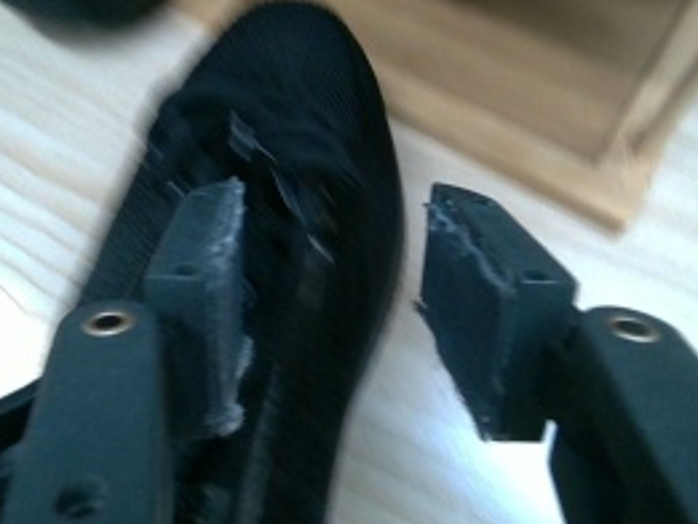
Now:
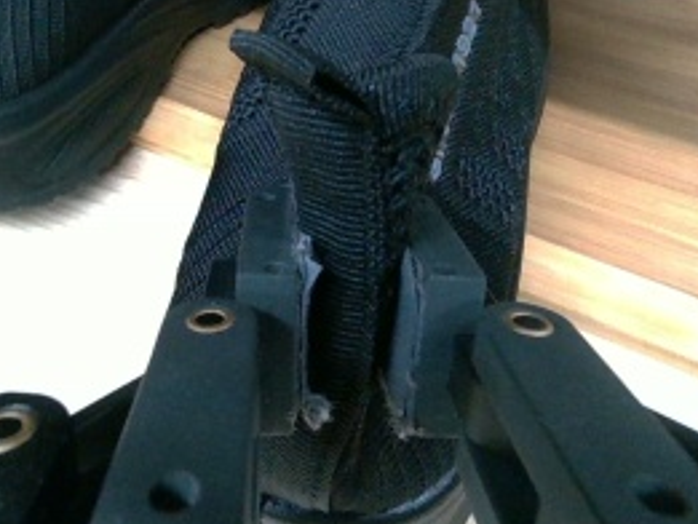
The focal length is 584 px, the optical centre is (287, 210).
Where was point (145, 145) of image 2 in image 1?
[172, 5]
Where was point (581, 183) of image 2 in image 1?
[482, 62]
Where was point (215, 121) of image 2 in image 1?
out of view
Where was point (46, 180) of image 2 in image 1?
[102, 4]
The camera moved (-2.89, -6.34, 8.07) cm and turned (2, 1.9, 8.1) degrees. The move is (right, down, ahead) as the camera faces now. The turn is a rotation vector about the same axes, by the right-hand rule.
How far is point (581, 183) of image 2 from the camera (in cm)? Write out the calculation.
Same point in image 1: (482, 62)
Lens distortion: small
Corrected for the turn = (482, 62) rotated by (-2, -1.9, -8.1) degrees = (438, 61)
Parallax in x = 438 − 581 = -143 px
Pixels from centre = 438 − 287 = 151 px
Depth = (focal length × move right − pixels from centre × move ahead) ÷ parallax = (584 × (-2.89) − 151 × 8.07) ÷ (-143) = (-1687.76 − 1218.57) ÷ (-143) = -2906.33 ÷ (-143) = 20.3 cm
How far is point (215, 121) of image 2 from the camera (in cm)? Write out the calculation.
Same point in image 1: out of view, so can't triangulate
Depth ≈ 22.5 cm
